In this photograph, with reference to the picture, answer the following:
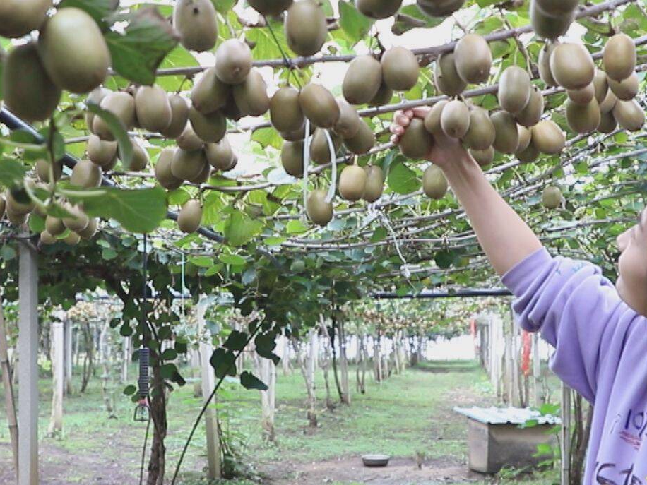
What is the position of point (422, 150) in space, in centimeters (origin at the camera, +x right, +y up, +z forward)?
(15, 14, 130)

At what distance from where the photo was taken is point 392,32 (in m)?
1.05

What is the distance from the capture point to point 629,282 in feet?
4.69

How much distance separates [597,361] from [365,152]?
31.1 inches

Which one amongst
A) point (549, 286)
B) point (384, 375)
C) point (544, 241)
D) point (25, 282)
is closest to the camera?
point (549, 286)

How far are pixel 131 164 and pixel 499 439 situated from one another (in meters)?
9.44

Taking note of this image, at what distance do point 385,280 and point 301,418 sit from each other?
8.59m

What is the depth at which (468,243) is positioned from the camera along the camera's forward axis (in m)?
4.89

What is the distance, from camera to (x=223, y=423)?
9058 mm

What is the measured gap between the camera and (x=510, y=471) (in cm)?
940

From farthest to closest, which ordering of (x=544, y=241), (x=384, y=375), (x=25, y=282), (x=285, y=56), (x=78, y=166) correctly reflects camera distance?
(x=384, y=375) → (x=544, y=241) → (x=25, y=282) → (x=78, y=166) → (x=285, y=56)

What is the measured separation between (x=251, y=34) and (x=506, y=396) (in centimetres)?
1779

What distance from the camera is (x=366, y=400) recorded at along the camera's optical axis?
61.4 feet

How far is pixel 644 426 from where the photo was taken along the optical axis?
4.88 feet

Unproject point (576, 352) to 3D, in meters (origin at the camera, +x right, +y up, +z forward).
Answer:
(0.52, -0.23, 1.71)

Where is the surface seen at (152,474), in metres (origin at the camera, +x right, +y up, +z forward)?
(-1.21, -1.64, 5.89)

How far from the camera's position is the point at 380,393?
827 inches

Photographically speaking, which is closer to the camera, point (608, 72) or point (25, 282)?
point (608, 72)

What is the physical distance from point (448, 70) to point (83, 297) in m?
7.37

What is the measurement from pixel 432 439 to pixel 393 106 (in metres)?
12.3

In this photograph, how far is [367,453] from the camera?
1111cm

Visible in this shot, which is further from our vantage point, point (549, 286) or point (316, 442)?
point (316, 442)

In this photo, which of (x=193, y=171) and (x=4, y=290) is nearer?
(x=193, y=171)
